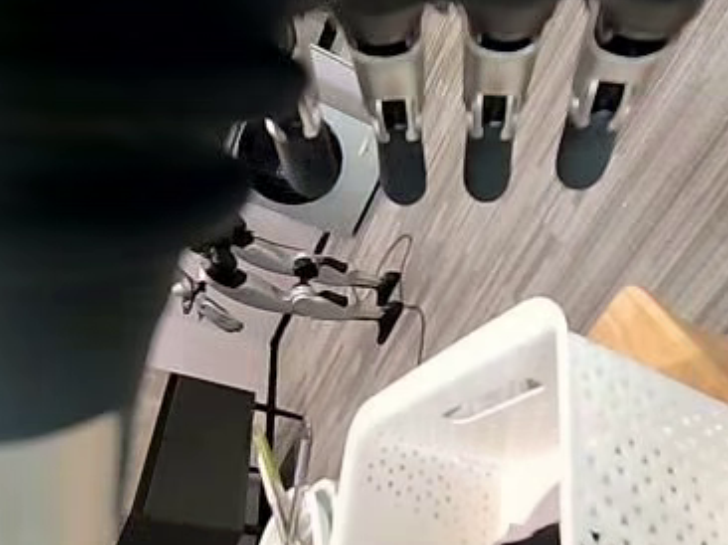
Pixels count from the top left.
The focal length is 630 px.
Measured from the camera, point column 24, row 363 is 63 mm away.
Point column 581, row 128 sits 150 mm from the camera.
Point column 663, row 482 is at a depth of 273 mm.
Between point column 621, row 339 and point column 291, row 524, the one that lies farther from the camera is point column 291, row 524.
